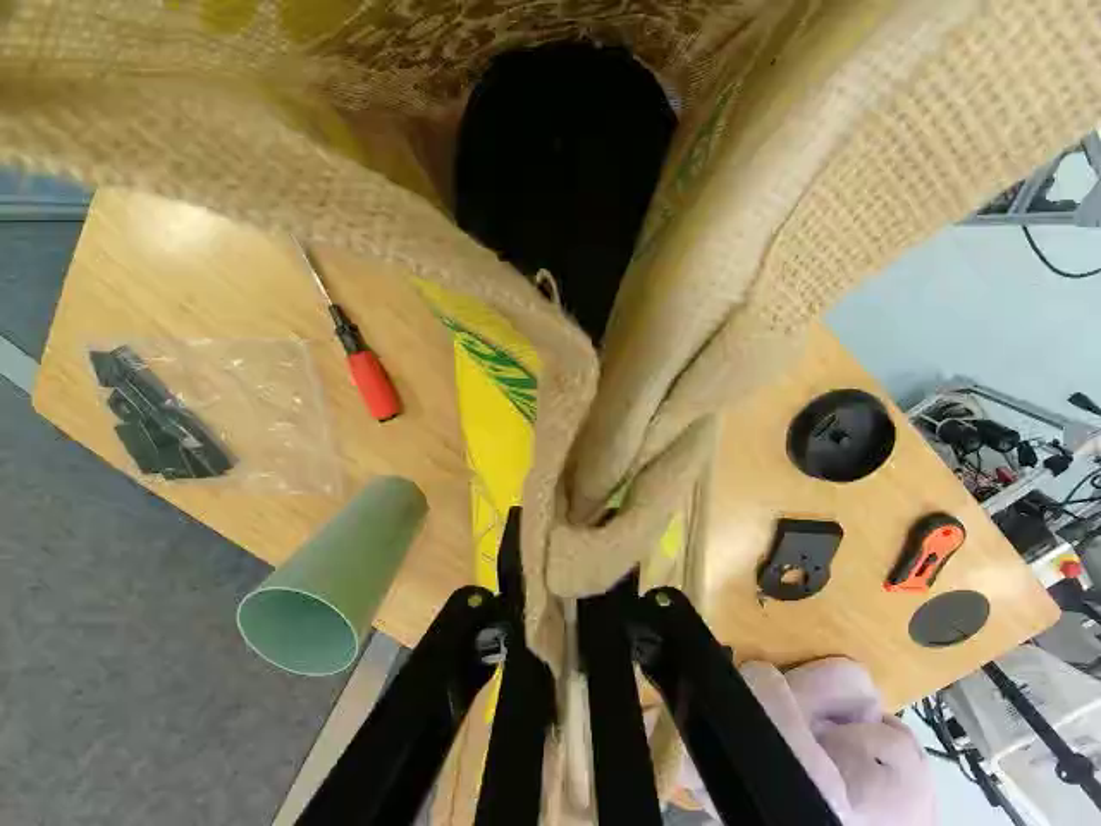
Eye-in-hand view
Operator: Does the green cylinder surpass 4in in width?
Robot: nope
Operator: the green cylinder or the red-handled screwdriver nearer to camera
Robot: the green cylinder
